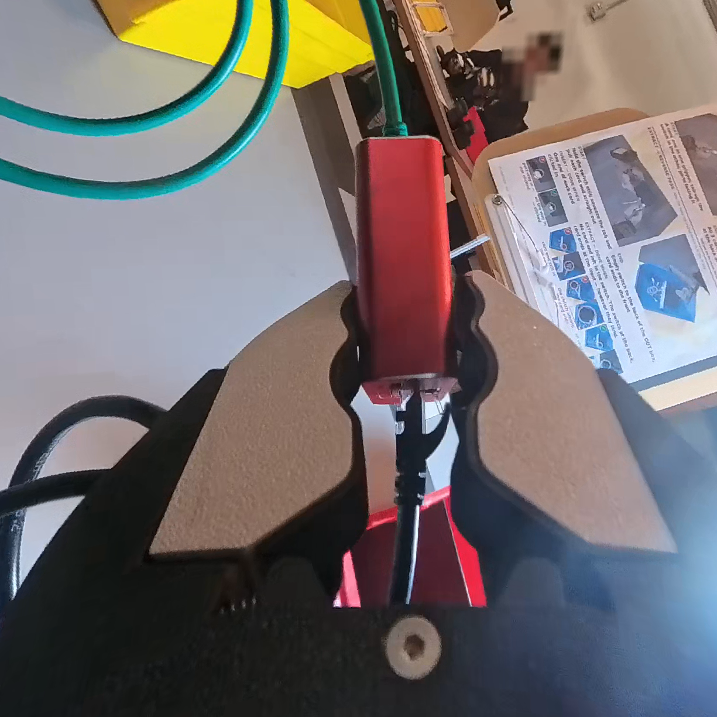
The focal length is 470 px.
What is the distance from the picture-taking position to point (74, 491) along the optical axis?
13.5 cm

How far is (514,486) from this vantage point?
7.0cm

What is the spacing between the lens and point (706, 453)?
2558mm

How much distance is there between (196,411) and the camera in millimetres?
89

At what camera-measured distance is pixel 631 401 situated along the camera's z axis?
81mm

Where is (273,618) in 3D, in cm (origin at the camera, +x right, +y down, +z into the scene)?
(-0.9, 2.8, 5.6)

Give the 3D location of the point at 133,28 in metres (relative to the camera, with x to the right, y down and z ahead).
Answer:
(-0.129, -0.195, 0.278)

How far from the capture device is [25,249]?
0.21m

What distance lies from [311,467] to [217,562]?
0.02 metres

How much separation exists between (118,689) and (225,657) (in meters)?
0.01

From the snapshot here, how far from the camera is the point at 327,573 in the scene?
0.08 m

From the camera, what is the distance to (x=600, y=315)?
480mm

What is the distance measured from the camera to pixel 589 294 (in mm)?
482

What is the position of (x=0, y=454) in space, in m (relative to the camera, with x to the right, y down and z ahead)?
(-0.120, 0.031, 0.183)

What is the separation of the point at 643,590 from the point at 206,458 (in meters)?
0.07
